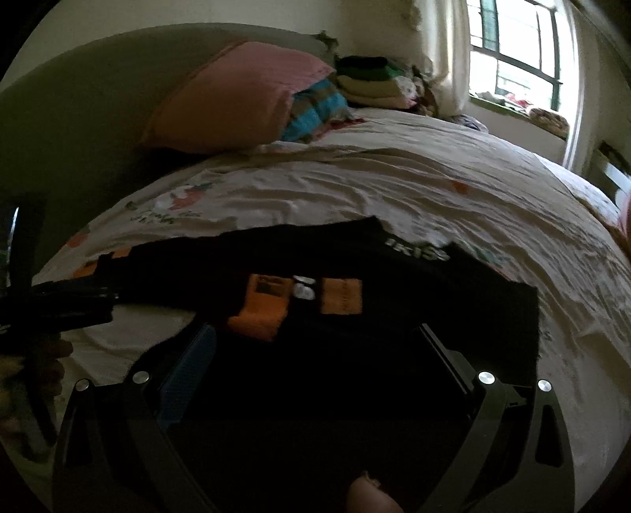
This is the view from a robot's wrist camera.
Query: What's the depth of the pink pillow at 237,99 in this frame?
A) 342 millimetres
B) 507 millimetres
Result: B
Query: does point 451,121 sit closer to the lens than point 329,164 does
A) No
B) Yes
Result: A
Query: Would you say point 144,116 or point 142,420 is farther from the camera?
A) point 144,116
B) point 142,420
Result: A
